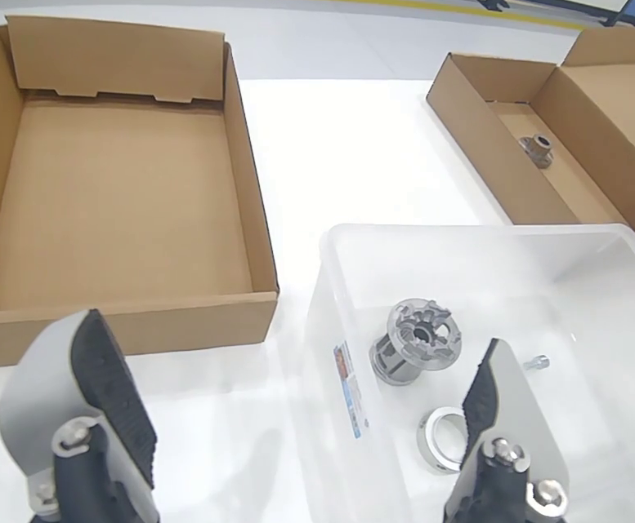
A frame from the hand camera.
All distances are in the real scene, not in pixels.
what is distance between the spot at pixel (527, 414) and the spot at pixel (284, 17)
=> Around 202.4 centimeters, point to point.
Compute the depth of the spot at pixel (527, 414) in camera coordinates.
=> Close to 9.3 centimeters.
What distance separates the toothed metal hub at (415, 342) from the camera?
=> About 28.3 centimeters from the camera.
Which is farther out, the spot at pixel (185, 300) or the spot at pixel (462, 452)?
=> The spot at pixel (462, 452) is the farther one.
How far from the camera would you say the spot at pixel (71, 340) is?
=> 8.4 centimeters, roughly.
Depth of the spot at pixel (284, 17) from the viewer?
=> I'd estimate 180.0 centimeters.
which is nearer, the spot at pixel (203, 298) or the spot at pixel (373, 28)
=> Going with the spot at pixel (203, 298).
